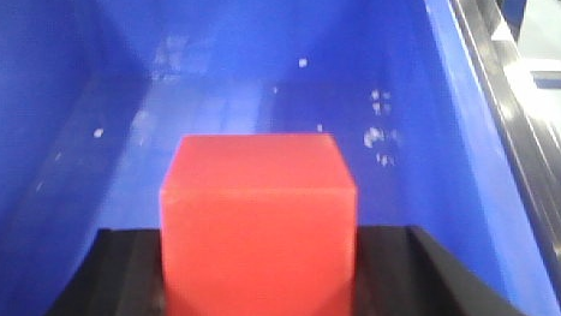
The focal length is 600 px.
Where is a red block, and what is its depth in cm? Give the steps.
Pixel: (260, 240)
Edges: (161, 246), (354, 246)
Size in the image = 354 − 161 = 193 px
Real size ≈ 3.4 cm
Depth = focal length × real size ÷ size in the image = 600 × 3.4 ÷ 193 = 10.6 cm
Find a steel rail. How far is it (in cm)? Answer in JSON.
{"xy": [527, 129], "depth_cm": 52.3}
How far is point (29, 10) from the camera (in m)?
0.511
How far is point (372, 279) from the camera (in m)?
0.098
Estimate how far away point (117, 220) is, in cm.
48.3
